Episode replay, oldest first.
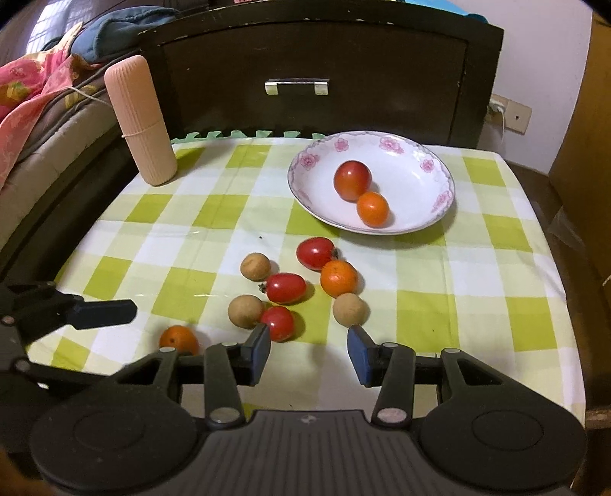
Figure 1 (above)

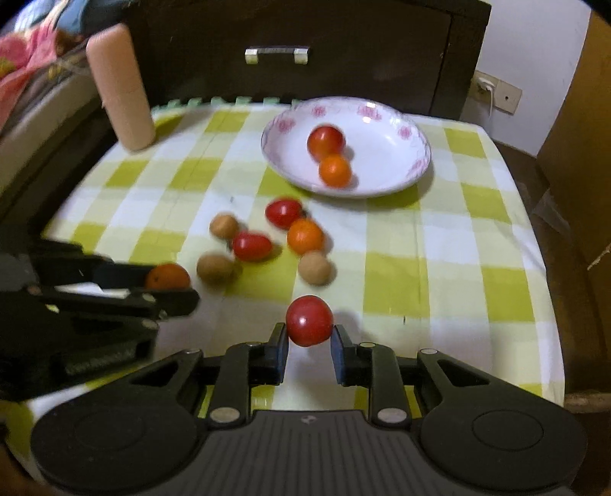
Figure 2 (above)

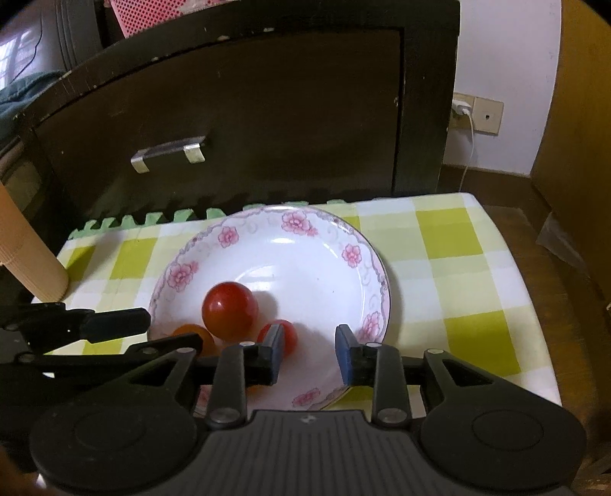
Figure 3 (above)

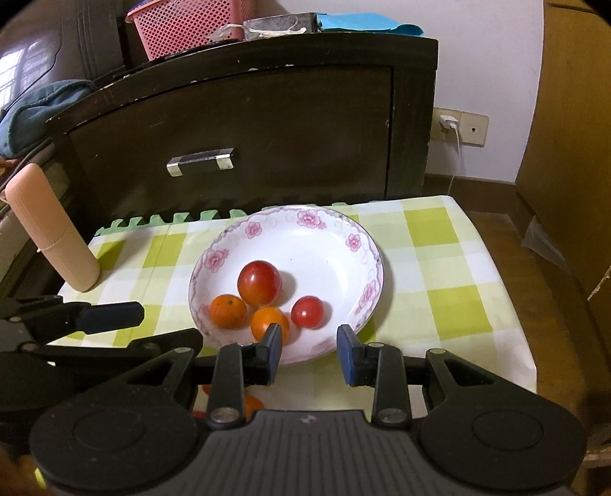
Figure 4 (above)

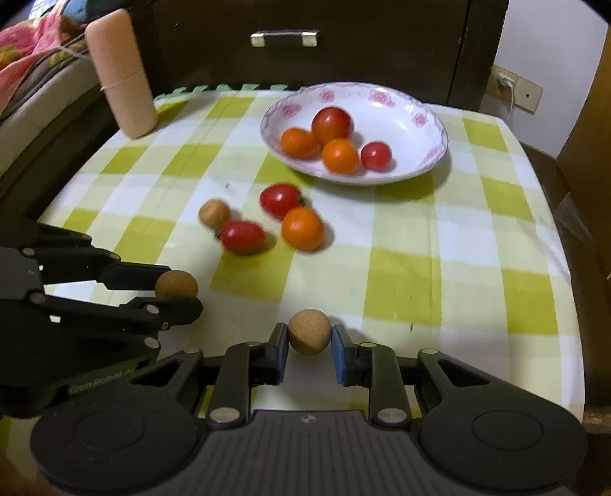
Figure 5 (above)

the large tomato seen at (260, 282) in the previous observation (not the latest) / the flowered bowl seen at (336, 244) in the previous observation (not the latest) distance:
0.097 meters
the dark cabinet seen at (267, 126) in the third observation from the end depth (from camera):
0.239 meters
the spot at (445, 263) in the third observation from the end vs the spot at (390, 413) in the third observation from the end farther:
the spot at (445, 263) in the third observation from the end
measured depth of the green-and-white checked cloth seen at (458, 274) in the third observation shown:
0.220 meters
